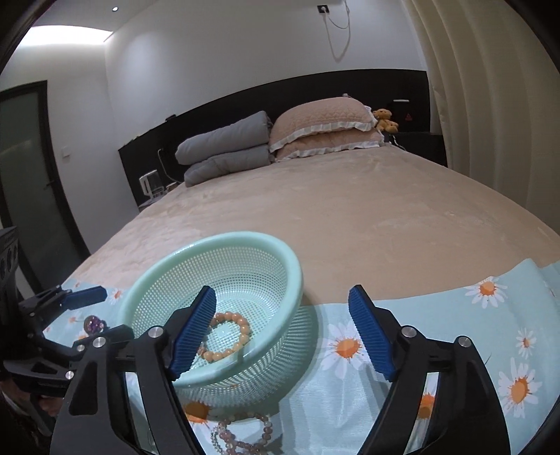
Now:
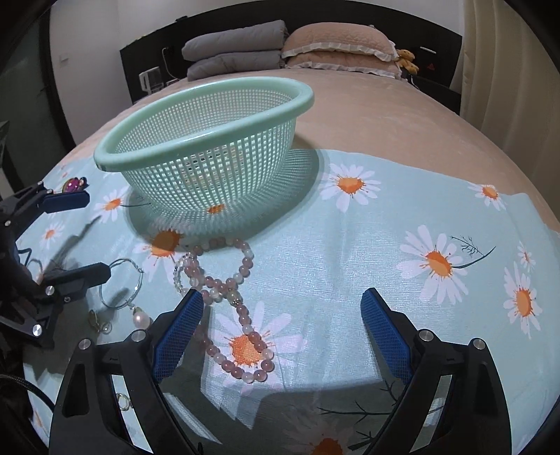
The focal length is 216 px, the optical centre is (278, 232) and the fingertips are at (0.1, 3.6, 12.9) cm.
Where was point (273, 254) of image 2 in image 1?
[287, 422]
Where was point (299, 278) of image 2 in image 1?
[310, 438]
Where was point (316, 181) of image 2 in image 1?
[317, 350]
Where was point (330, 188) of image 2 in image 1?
[329, 356]
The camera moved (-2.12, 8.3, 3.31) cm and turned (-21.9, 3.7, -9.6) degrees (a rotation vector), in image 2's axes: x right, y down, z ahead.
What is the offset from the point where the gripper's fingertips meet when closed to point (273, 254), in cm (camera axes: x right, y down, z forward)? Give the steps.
Same point in image 1: (287, 422)
Lens distortion: too large to triangulate
Depth ≈ 13.8 cm
Right of the camera = (x − centre x) × depth / focal length = (273 − 278) × 13.8 / 216 = -0.3 cm
Down from the camera = (y − centre y) × depth / focal length = (254 − 232) × 13.8 / 216 = 1.4 cm
From the fingertips = (right, down, depth) − fingertips = (-0.3, 1.4, 13.8) − (0.1, 3.6, 12.9) = (-0.4, -2.2, 0.9) cm
If I closed now, would that point be between the fingertips? no
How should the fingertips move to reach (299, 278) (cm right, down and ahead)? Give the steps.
Same point in image 1: (310, 438)
Lens distortion: too large to triangulate
Depth ≈ 12.5 cm
Right of the camera = (x − centre x) × depth / focal length = (299 − 278) × 12.5 / 216 = 1.2 cm
Down from the camera = (y − centre y) × depth / focal length = (278 − 232) × 12.5 / 216 = 2.7 cm
From the fingertips = (right, down, depth) − fingertips = (1.2, 2.7, 12.5) − (0.1, 3.6, 12.9) = (1.1, -0.9, -0.4) cm
If I closed now, would that point be between the fingertips? maybe
